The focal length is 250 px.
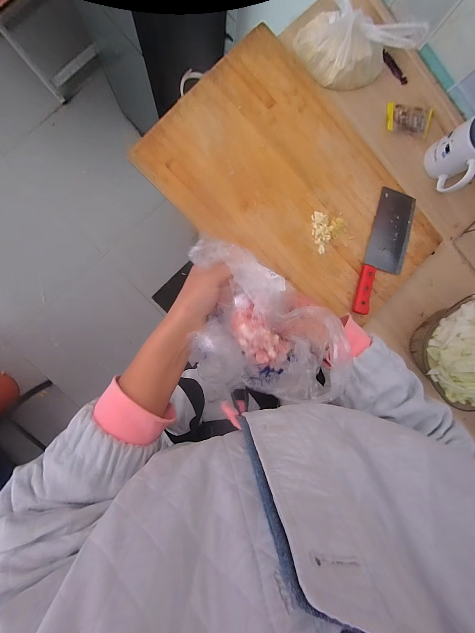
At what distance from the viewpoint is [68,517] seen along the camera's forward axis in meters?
0.190

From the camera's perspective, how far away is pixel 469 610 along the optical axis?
0.120m

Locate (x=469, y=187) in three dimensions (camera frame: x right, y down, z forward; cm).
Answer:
(49.5, -27.6, 53.0)

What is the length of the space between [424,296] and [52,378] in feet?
4.734

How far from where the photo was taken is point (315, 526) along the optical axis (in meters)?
0.134

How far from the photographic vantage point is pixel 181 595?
0.439 ft

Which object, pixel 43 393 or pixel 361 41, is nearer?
pixel 361 41

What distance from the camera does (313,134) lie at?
19.07 inches

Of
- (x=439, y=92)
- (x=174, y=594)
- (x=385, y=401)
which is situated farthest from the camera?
(x=439, y=92)

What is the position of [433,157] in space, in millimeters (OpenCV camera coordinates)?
(399, -324, 505)

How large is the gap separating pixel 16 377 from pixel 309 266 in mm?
1349

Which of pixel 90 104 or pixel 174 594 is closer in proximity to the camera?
pixel 174 594

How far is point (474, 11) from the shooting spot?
401 millimetres

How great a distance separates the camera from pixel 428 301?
0.553 metres

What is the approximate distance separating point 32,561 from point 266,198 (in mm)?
543

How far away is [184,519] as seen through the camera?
0.539 ft

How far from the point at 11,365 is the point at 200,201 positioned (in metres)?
1.215

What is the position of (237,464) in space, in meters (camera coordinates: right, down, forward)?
(0.000, 0.121, 0.203)

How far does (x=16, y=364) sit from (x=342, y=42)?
1.517 metres

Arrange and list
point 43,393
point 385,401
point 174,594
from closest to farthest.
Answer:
point 174,594 → point 385,401 → point 43,393

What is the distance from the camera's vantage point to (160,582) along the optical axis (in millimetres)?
133

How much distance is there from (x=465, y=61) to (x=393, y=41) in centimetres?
14.2

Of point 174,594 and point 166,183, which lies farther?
point 166,183
